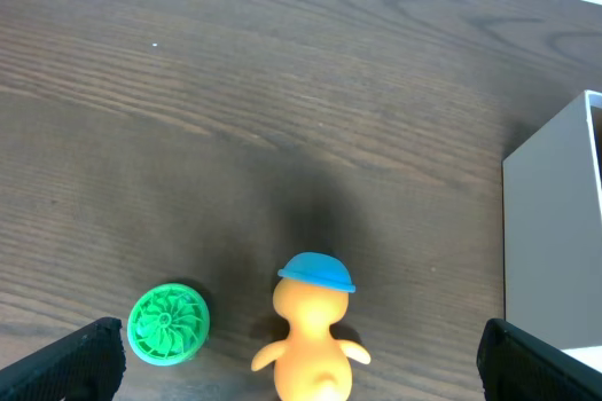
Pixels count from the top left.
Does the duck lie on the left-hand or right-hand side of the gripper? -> right
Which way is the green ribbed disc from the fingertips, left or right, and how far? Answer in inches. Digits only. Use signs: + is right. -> -3.2
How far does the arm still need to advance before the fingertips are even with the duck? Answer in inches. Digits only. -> 4.3
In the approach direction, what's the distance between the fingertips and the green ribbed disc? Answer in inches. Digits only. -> 4.4
